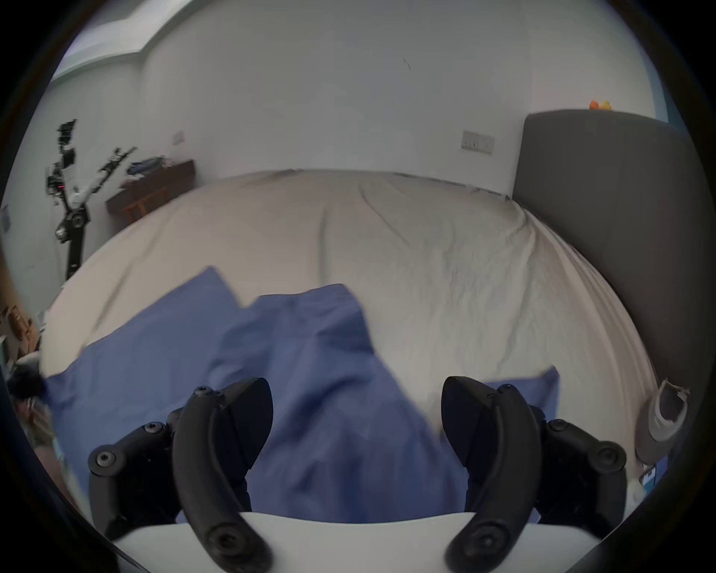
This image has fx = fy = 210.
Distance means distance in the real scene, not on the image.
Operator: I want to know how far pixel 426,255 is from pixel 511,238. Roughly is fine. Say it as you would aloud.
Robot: twenty-nine centimetres
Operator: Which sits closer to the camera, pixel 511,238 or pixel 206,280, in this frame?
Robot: pixel 206,280
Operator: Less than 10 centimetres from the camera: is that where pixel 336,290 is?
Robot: no
